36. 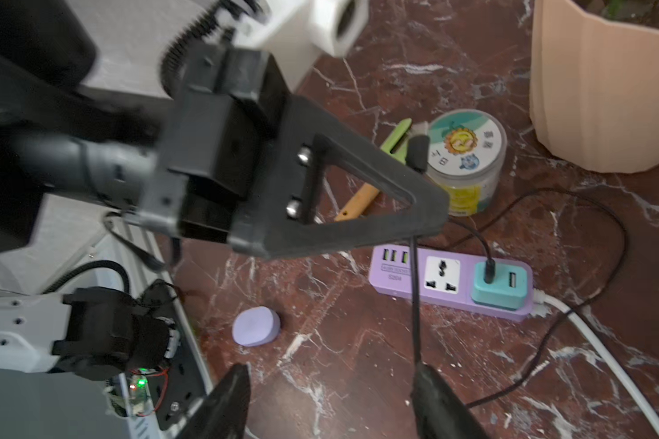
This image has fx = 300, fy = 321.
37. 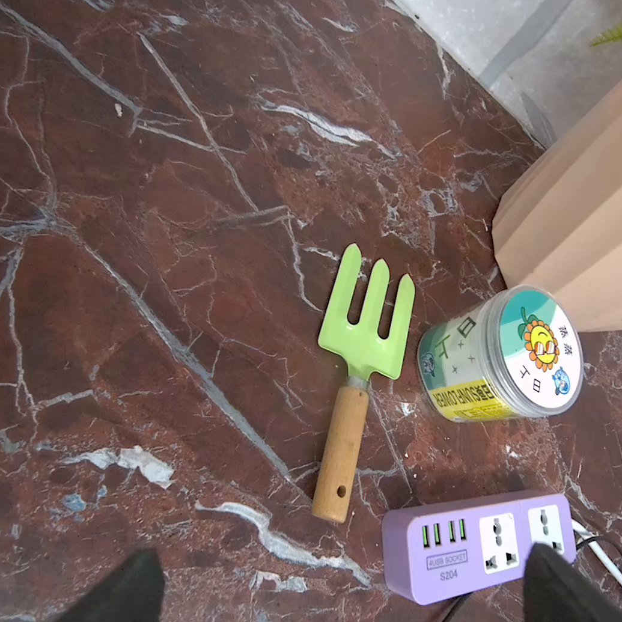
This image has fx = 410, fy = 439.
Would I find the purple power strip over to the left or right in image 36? right
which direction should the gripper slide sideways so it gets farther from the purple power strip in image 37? left
